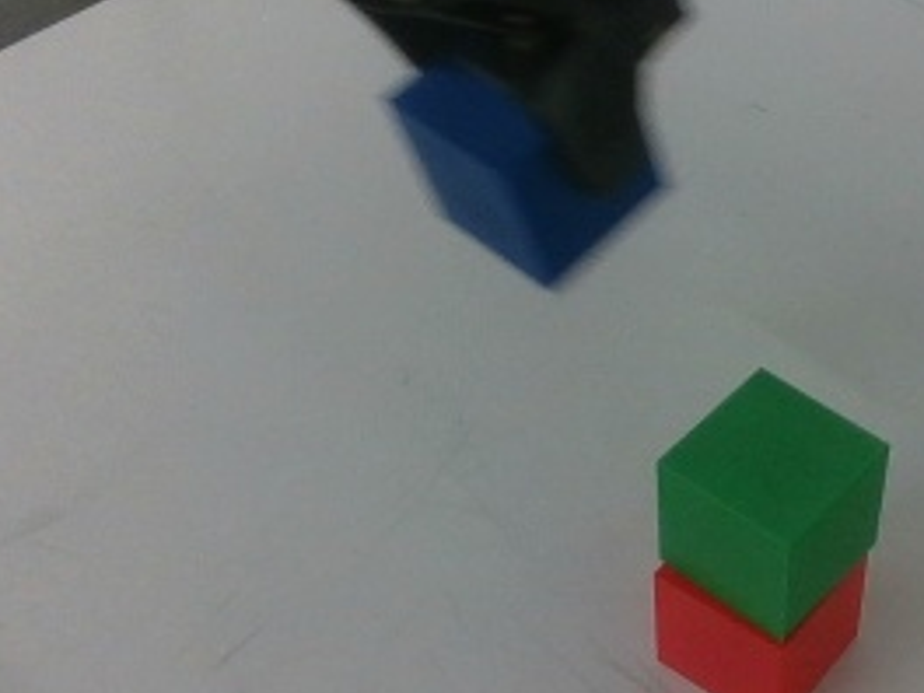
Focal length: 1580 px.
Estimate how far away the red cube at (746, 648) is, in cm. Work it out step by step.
Real size ≈ 6.4 cm
Edge pixels: (656, 650), (848, 647)
Apparent size = √((848 - 656)² + (650 - 647)²) = 192 px
Distance from the camera = focal length · real size / apparent size = 1580 · 6.4 / 192 = 52.7 cm
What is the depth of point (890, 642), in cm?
54.3
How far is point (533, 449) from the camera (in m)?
0.595
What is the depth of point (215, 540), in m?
0.571
